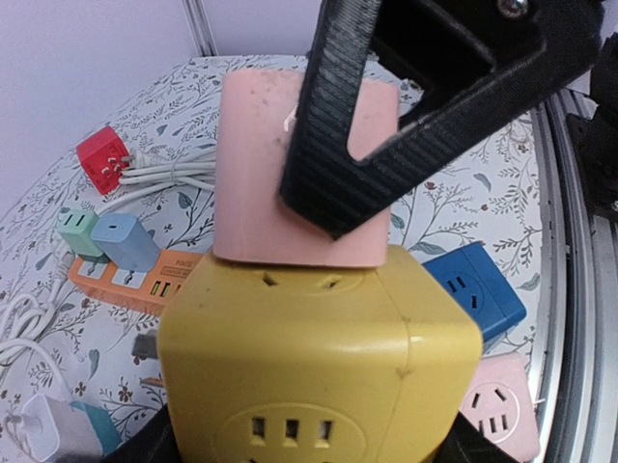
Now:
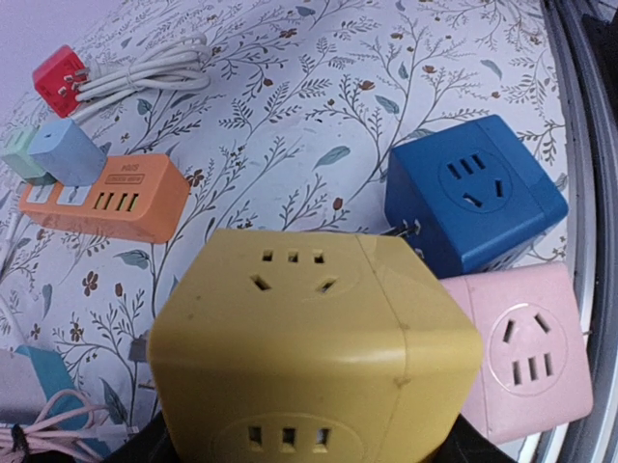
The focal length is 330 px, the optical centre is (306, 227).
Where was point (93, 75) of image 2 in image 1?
[137, 163]
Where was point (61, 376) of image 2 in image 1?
[110, 430]
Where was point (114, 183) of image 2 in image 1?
[169, 275]
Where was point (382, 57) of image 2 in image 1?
hidden
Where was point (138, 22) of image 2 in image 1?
[172, 109]
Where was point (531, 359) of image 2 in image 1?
[492, 419]
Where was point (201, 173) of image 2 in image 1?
hidden
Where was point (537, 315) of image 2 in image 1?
[497, 390]
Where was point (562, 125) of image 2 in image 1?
[539, 230]
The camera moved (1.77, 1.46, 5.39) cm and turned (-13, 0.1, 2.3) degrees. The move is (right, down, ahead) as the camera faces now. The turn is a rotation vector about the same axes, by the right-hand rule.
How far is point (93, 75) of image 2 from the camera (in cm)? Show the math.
In image 1: (137, 163)
Lens distortion: too large to triangulate
Depth: about 26.2 cm
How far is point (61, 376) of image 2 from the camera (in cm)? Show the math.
In image 1: (110, 430)
Lens distortion: too large to triangulate
Depth: about 15.4 cm
